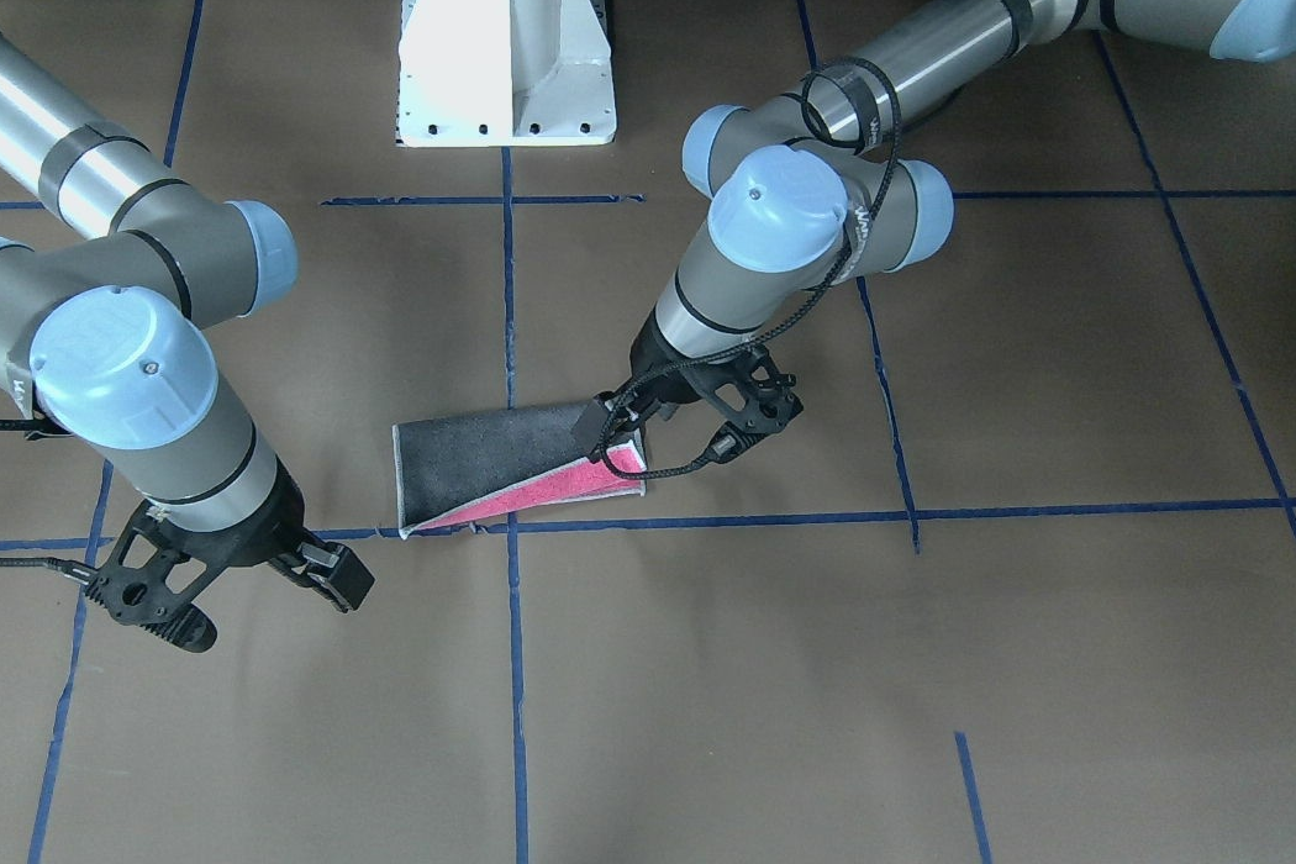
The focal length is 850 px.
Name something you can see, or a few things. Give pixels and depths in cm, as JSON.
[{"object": "white pedestal column", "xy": [485, 59], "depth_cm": 100.5}]
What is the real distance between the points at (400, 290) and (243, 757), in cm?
48.9
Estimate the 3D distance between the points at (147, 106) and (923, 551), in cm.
101.5
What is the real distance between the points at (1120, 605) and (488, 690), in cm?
61.5
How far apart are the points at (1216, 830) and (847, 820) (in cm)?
33.0
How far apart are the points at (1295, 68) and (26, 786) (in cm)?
168.7
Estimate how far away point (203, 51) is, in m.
1.069
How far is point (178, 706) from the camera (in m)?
0.755
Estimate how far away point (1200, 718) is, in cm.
78.5
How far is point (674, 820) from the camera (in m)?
0.732
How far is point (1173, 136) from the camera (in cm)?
107.3
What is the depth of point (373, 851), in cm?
71.9
